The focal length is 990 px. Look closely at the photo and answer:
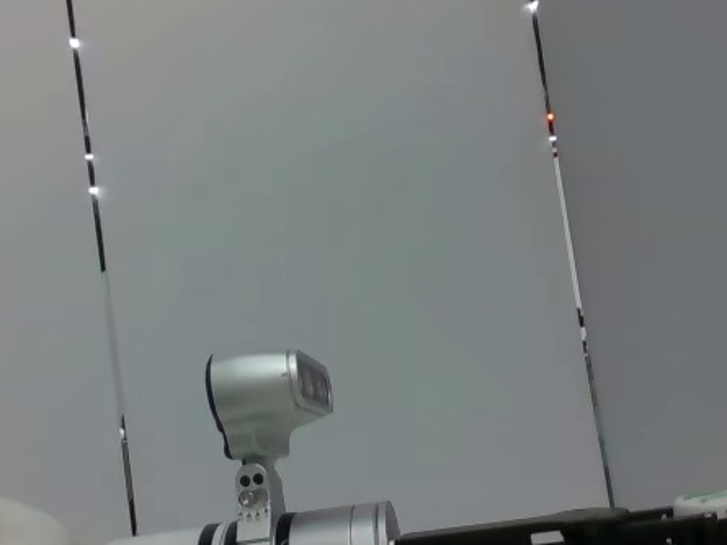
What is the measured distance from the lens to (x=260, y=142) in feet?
2.662

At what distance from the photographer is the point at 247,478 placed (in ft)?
1.418

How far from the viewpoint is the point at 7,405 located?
738mm

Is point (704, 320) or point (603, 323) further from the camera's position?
point (603, 323)

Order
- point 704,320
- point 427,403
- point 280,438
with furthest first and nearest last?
point 427,403 → point 704,320 → point 280,438

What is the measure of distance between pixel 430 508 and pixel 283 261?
0.239 metres

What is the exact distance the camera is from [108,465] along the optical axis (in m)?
0.755

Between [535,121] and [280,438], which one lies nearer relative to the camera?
[280,438]

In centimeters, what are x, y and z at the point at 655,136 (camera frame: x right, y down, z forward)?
(21.9, -10.3, 75.9)

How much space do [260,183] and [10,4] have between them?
0.237 metres

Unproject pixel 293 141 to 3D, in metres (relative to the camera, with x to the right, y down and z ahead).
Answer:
(-0.058, -0.109, 0.819)

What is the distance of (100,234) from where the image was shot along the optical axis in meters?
0.770

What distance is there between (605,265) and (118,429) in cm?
41.9

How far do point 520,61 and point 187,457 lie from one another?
44.7 cm

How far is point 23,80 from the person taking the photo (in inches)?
30.00

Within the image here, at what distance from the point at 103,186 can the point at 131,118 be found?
60mm

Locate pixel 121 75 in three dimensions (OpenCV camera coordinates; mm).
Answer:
(-193, -157, 784)

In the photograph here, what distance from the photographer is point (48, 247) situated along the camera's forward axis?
756mm

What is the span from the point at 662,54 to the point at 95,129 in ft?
1.423

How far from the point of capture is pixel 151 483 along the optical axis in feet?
2.505

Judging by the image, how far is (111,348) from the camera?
0.764m

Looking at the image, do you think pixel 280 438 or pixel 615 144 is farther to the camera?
pixel 615 144

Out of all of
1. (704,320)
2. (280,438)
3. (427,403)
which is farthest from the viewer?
(427,403)
